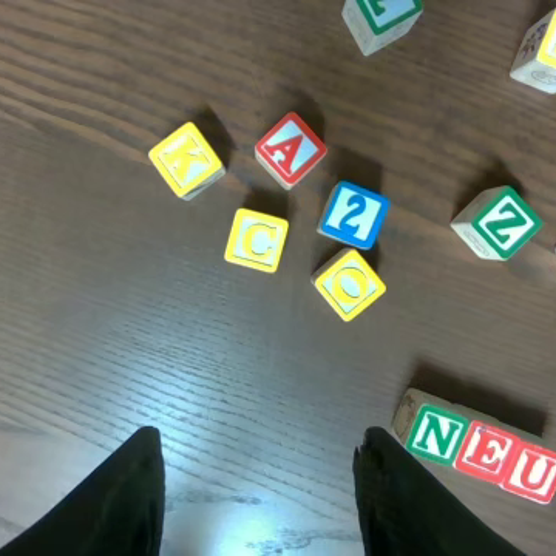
Ranked by vertical place in the image, with rank 1 nearest the top edge, which of the yellow-faced cube at pixel <349, 284> or the green-edged cube at pixel <369, 25> has the lower-numbered rank?
Answer: the green-edged cube
If the image were mistakenly rotated a full 360 degrees, which side of centre would the green-edged cube at pixel <369, 25> land on, left or right?
Answer: right
If something struck the green-edged cube at pixel <369, 25> on its right as seen in the photo, would the green-edged cube at pixel <369, 25> move toward the middle or the edge of the frame?
Answer: the middle
